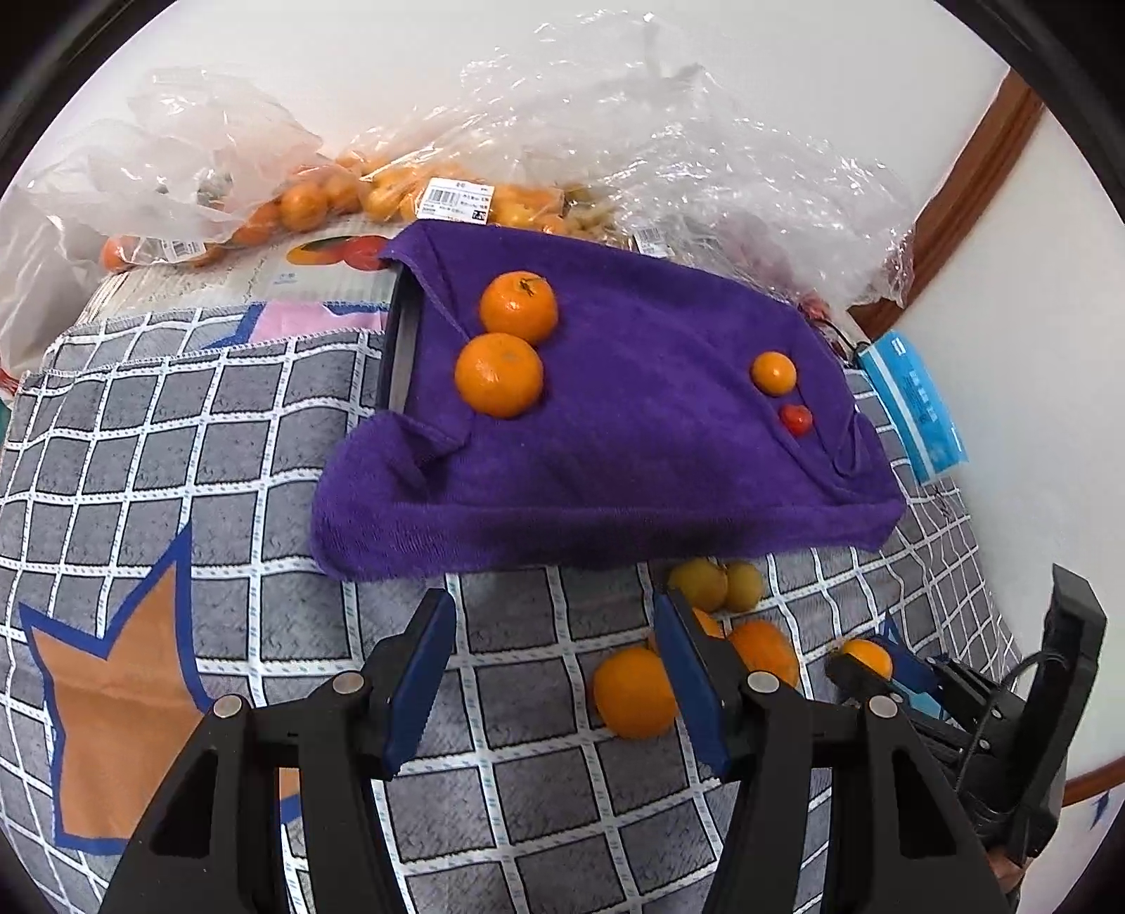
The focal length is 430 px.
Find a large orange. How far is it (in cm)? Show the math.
Position in the image: (498, 375)
Endpoints: (457, 360), (541, 389)
Apparent size = √((541 − 457)² + (389 − 360)²) = 89 px
Actual size ≈ 4.1 cm
Distance = focal length × actual size / apparent size = 430 × 4.1 / 89 = 19.8 cm
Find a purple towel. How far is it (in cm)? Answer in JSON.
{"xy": [650, 448], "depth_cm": 22.4}
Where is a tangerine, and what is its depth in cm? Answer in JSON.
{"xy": [634, 699], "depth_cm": 13.9}
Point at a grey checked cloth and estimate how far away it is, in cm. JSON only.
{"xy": [521, 807], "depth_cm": 12.5}
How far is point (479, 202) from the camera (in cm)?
26.3
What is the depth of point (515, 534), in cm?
14.9
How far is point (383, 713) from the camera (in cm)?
6.8
